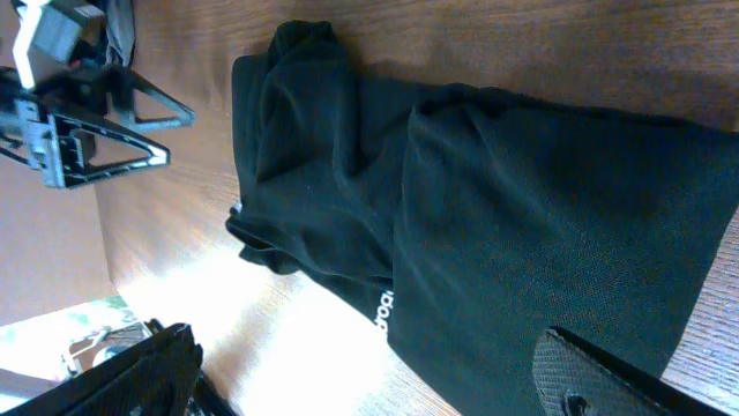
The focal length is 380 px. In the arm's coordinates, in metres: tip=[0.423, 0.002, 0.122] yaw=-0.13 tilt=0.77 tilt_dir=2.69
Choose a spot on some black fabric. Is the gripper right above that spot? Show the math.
Black fabric: at (504, 206)
Spot straight below the gripper: (513, 255)
Gap right in the image ≈ -0.007 m
Gap up in the image ≈ 0.020 m
Image right, in the arm's axes = (cos(yaw), sin(yaw)) = (cos(-0.13), sin(-0.13)) = (0.992, -0.130)
Image up, in the arm's axes = (-sin(yaw), cos(yaw)) = (0.130, 0.992)
Move = gap right · image right + gap up · image up = -0.007 · (0.992, -0.130) + 0.020 · (0.130, 0.992) = (-0.004, 0.021) m
New position = tip + move = (0.423, 0.002) + (-0.004, 0.021) = (0.419, 0.023) m
Distance to move = √((-0.004)² + 0.021²) = 0.021 m
Lined up (within 0.02 m)? 0.021 ≥ 0.02, so no
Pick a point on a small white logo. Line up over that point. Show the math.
Small white logo: at (386, 299)
Spot straight below the gripper: (513, 255)
Gap right in the image ≈ -0.088 m
Gap up in the image ≈ -0.056 m
Image right, in the arm's axes = (cos(yaw), sin(yaw)) = (cos(-0.13), sin(-0.13)) = (0.992, -0.130)
Image up, in the arm's axes = (-sin(yaw), cos(yaw)) = (0.130, 0.992)
Move = gap right · image right + gap up · image up = -0.088 · (0.992, -0.130) + (-0.056) · (0.130, 0.992) = (-0.095, -0.044) m
New position = tip + move = (0.423, 0.002) + (-0.095, -0.044) = (0.328, -0.042) m
Distance to move = √((-0.095)² + (-0.044)²) = 0.105 m
Lined up already (within 0.02 m)? 0.105 ≥ 0.02, so no
